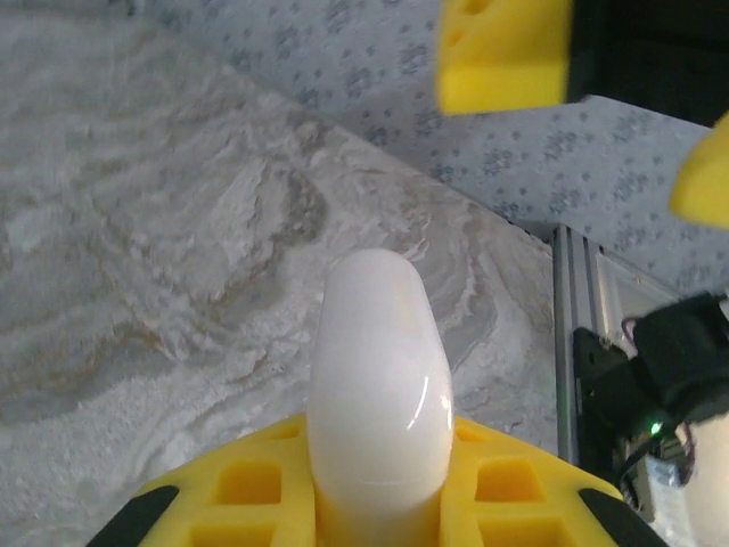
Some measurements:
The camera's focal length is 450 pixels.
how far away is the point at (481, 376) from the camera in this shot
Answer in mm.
About 418 millimeters from the camera.
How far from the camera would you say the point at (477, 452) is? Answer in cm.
Roughly 6.9 centimeters.
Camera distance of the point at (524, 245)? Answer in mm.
Approximately 594 millimeters.
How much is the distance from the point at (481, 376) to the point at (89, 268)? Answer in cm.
Estimated: 34.2 centimeters.
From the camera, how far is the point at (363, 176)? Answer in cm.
Its depth is about 54.5 centimeters.
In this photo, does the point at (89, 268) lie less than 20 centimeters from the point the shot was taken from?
no
